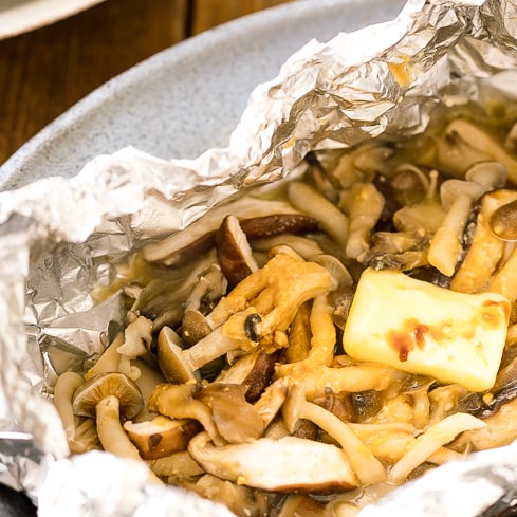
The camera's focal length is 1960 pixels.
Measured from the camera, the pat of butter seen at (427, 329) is 0.47 meters away.
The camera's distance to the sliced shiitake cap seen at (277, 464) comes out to 0.46 meters.
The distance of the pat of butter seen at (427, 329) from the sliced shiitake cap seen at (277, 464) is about 0.05 meters.
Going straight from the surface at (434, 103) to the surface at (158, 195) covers 0.09 meters.
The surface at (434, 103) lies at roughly 0.52 meters from the camera.
